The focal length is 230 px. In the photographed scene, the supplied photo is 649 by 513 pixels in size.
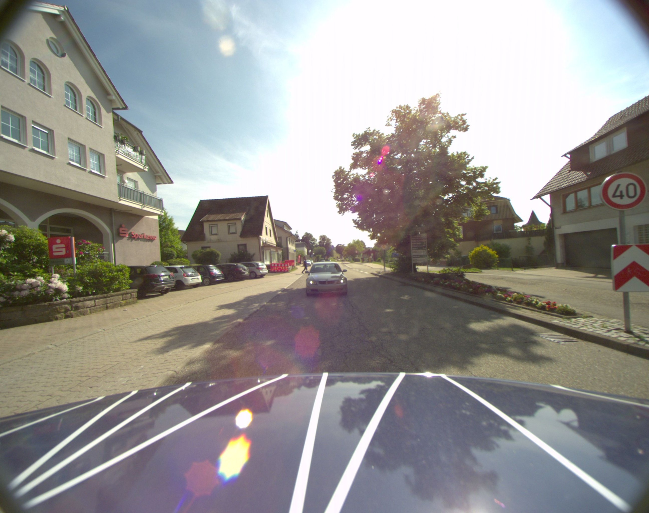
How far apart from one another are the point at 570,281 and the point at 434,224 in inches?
287

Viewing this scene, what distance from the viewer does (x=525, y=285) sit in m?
11.0

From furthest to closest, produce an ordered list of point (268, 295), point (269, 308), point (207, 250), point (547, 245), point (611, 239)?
point (207, 250)
point (547, 245)
point (611, 239)
point (268, 295)
point (269, 308)

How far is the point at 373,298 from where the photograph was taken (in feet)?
30.9

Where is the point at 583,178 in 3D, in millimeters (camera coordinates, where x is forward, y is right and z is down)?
(14210, 16043, -4987)

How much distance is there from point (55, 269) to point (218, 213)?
2378cm

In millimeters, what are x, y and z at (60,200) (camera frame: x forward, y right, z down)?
(11934, -13901, -3087)

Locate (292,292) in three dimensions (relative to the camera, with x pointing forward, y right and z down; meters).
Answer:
(11.78, -1.73, 1.75)

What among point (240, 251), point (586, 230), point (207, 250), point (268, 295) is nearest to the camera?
point (268, 295)

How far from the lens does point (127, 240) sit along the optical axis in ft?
52.1

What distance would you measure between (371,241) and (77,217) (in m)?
19.5

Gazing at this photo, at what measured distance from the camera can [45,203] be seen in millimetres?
11315

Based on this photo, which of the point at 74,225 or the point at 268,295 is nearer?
the point at 268,295

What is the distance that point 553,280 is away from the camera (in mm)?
12426

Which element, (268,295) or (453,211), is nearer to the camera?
(268,295)

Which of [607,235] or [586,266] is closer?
[607,235]

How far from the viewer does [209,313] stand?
7.67 meters

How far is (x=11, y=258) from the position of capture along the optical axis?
7.09m

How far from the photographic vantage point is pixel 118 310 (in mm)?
8503

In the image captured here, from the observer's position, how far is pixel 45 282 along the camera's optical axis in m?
6.89

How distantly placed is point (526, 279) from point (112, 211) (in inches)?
1029

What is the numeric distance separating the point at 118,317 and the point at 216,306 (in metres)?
3.00

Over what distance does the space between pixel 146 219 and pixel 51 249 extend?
1155 cm
